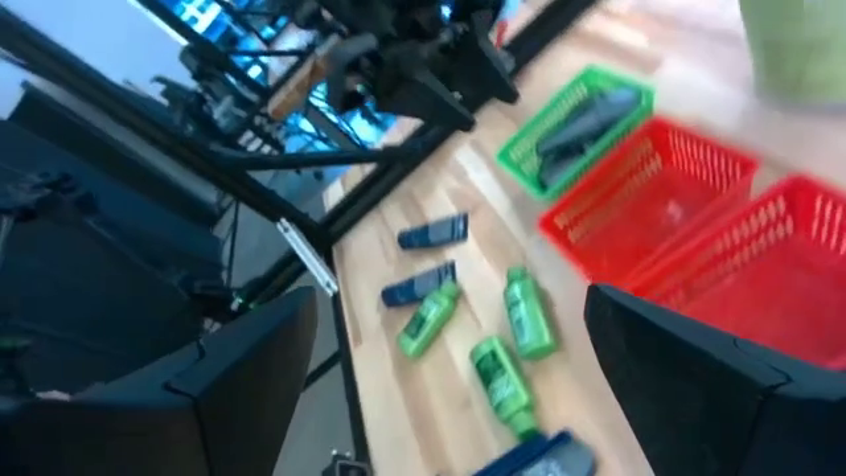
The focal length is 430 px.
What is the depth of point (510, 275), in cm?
45.8
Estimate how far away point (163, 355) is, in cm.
246.4
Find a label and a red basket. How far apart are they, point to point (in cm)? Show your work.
Label: at (497, 384), depth ≈ 39.8 cm
Red basket: at (670, 179), depth ≈ 41.6 cm
Difference across the image ≈ 25.8 cm
Depth difference = 41.6 - 39.8 = 1.8 cm
Distance = sqrt(difference across the image^2 + depth difference^2) = sqrt(25.8^2 + 1.8^2) = 25.9 cm
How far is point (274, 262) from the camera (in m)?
0.851
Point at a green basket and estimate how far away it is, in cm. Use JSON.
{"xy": [518, 159], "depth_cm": 52.3}
